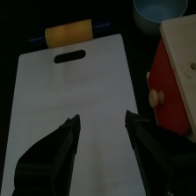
1. Is the yellow cylinder near (x=70, y=32) less than 20 inches away from where the picture was taken?
yes
2. I want to know how far the spot at (x=94, y=101) is from the camera. I need it in inches. Leave out the unit.
11.3
3. distance from the yellow cylinder near (x=70, y=32) to the spot at (x=10, y=105)? I need it in inches. Leave out the unit.
7.3
4. Find the depth of the spot at (x=24, y=90). I need it in inches. Leave out the unit.
12.3
5. Compare the spot at (x=40, y=166) with the spot at (x=10, y=105): which one is closer to the camera?
spot at (x=40, y=166)
